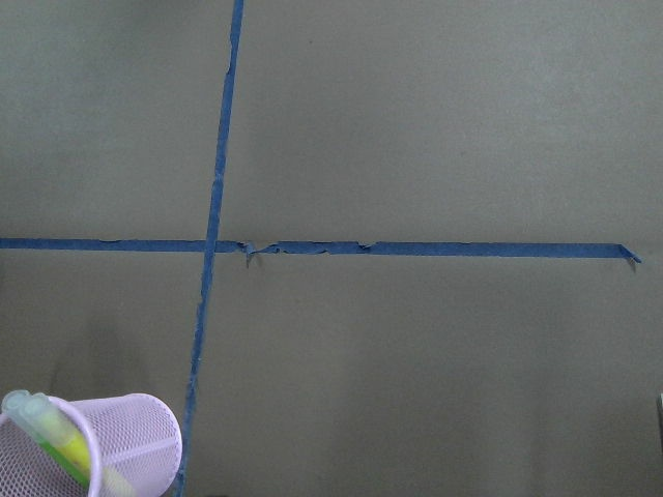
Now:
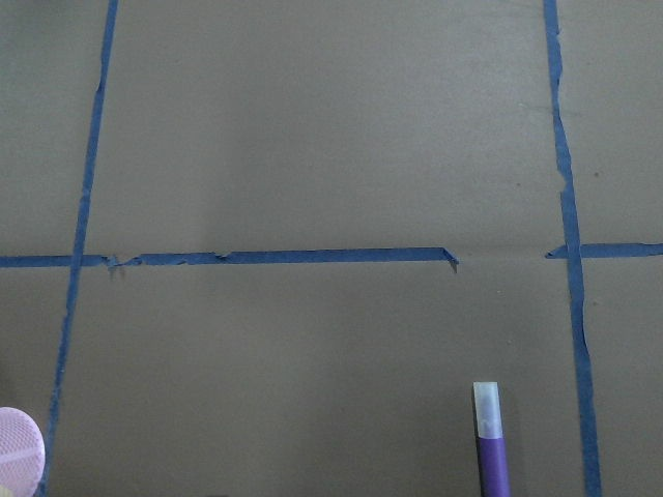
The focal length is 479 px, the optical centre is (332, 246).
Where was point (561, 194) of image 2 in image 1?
out of view
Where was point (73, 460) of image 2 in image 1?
[212, 453]
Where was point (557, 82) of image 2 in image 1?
out of view
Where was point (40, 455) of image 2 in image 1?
[178, 445]
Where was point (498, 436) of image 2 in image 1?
out of view
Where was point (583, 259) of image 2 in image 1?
out of view
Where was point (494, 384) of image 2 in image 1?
out of view
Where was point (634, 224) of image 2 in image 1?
out of view
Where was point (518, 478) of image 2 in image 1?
out of view
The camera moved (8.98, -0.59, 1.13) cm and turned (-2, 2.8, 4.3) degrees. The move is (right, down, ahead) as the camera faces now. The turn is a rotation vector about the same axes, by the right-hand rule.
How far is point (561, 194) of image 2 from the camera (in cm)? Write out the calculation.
In image 1: out of view, so can't triangulate
Depth by eye ≈ 32.1 cm
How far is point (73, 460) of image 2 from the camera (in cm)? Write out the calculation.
In image 1: (212, 453)
Lens distortion: small
Without the rotation = (212, 453) rotated by (2, -2.8, -4.3) degrees = (204, 445)
Disparity in x = 204 - 73 = 131 px
Pixels from centre = 204 - 332 = -128 px
Depth = (focal length × move right - pixels from centre × move ahead) / disparity = (479 × 8.98 - (-128) × 1.13) / 131 = (4301.42 - (-144.64)) / 131 = 4446.06 / 131 = 33.9 cm
